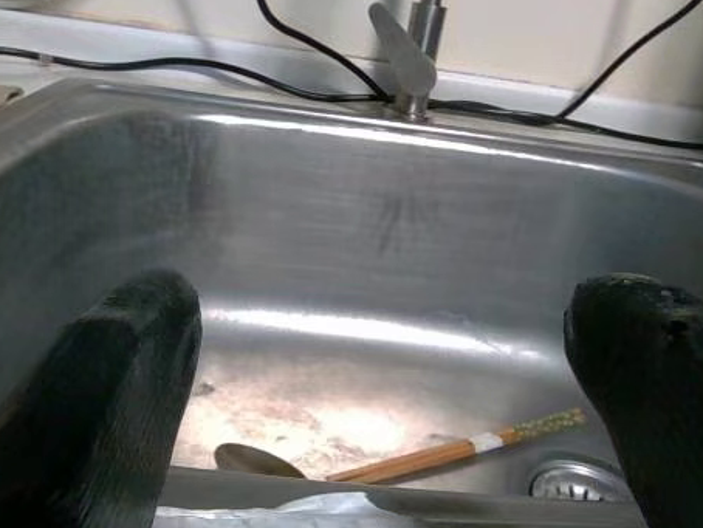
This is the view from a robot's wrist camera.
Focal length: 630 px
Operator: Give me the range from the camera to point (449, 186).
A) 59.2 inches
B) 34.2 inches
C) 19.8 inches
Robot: C
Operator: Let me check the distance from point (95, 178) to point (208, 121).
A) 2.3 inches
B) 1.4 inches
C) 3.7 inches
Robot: C
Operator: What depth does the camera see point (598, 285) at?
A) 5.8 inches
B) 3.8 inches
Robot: B
